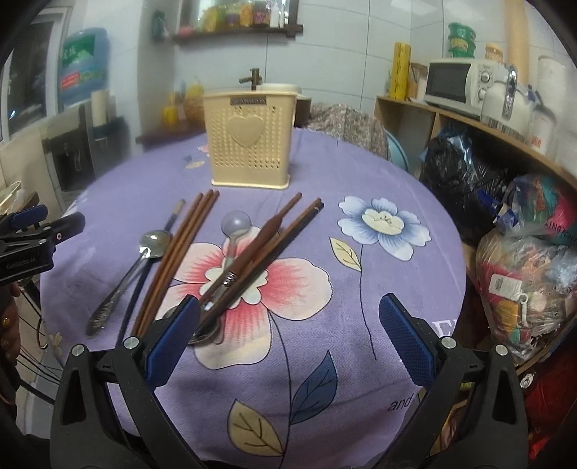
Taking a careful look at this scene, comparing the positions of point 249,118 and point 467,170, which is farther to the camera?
point 467,170

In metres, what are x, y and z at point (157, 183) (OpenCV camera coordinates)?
(-0.248, -0.094, 0.359)

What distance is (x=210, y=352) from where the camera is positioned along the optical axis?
0.141 metres

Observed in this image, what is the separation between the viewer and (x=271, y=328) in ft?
0.536

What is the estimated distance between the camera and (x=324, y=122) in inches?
32.94

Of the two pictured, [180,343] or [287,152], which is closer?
[180,343]

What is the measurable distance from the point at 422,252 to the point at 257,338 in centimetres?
22.2

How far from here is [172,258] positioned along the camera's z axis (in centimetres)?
21.1

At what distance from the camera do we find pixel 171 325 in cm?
7.8

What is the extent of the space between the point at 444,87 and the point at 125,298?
1165 mm

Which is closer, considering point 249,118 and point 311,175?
point 249,118

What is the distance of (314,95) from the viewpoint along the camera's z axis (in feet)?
3.721

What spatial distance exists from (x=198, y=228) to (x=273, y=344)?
17.1 centimetres

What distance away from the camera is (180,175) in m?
0.384

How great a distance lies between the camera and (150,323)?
15.0 cm

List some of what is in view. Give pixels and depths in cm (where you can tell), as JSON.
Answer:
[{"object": "grey plastic spoon", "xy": [234, 227], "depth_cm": 25.9}, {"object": "purple flowered tablecloth", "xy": [361, 289], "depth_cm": 20.0}, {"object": "cream perforated utensil holder", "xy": [249, 141], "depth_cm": 30.5}, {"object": "white microwave", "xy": [458, 87]}, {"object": "metal spoon", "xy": [141, 260], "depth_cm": 20.8}]

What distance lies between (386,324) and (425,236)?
0.225 m

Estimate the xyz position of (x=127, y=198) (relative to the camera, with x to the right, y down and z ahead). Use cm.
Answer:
(-28.4, -6.1, 31.3)
